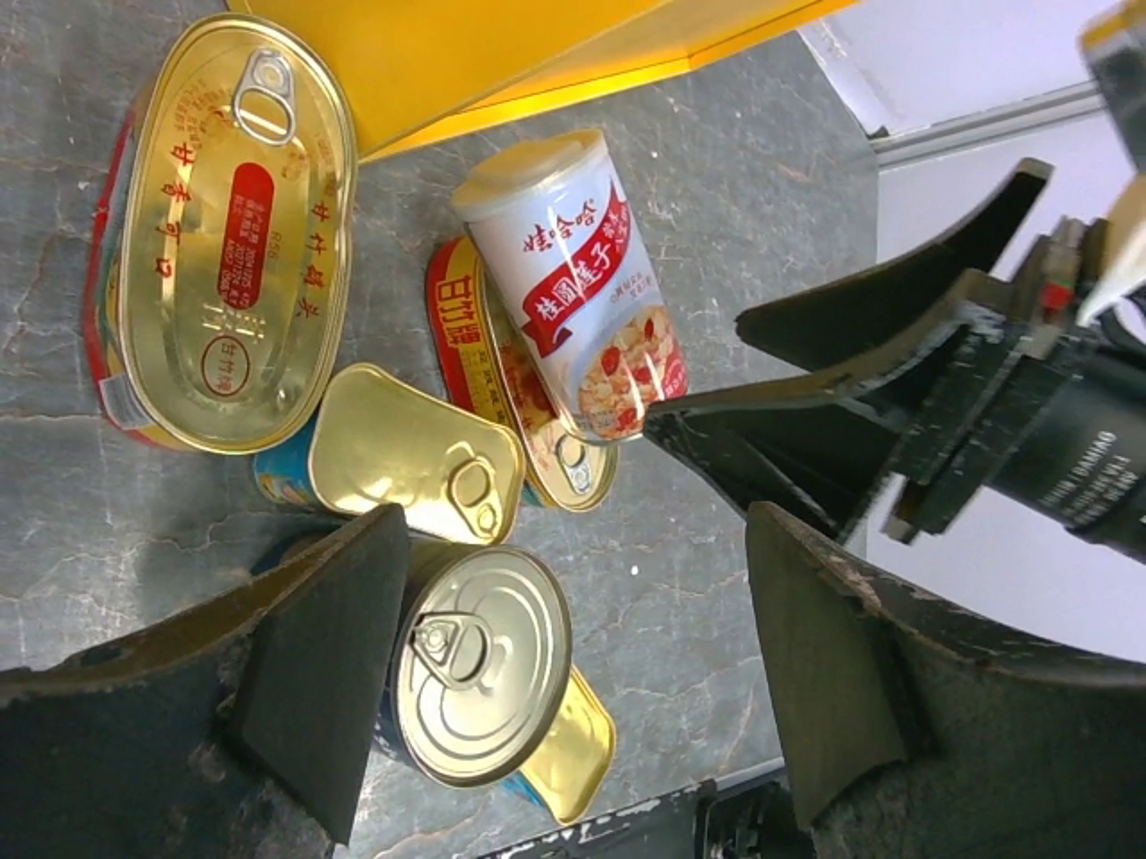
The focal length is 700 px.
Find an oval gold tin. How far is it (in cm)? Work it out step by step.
Location: (237, 231)
Opposite edges: (127, 226), (350, 242)
Apparent size = √((350 − 127)² + (242 − 226)²) = 224 px
Actual size ≈ 7.1 cm
Distance = focal length × actual size / apparent size = 700 × 7.1 / 224 = 22.2 cm
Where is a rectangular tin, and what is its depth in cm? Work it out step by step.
Location: (491, 376)
Opposite edges: (428, 273), (591, 506)
Apparent size = √((591 − 428)² + (506 − 273)²) = 284 px
Actual size ≈ 14.1 cm
Distance = focal length × actual size / apparent size = 700 × 14.1 / 284 = 34.8 cm
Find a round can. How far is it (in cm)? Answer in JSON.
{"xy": [543, 206], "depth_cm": 25.4}
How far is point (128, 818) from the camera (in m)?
0.062
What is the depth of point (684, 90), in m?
0.532
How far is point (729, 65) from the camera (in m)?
0.589
